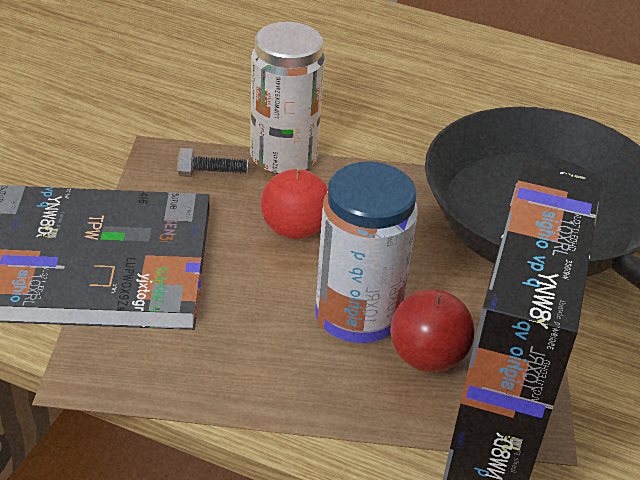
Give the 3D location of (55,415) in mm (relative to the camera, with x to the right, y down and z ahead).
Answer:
(-499, 331, 1932)

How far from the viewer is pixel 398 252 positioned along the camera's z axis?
81.1 centimetres

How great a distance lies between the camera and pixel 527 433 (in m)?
0.689

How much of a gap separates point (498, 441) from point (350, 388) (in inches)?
6.61

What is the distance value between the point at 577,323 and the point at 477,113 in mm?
480

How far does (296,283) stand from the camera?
0.927 metres

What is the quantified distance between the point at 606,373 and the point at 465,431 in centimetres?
21.7

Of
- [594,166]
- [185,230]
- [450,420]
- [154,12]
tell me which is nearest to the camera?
[450,420]

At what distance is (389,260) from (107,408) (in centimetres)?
25.2

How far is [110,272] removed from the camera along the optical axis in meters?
0.894

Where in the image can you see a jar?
(364, 250)

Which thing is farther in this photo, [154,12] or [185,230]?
[154,12]

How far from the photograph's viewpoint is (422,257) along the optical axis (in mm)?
963

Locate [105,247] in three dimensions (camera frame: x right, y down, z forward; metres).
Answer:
(-0.192, 0.007, 0.917)

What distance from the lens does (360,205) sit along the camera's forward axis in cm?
78.7

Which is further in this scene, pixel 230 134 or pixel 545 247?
pixel 230 134

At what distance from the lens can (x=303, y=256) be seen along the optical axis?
95.4cm

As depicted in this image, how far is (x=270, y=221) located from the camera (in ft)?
3.105
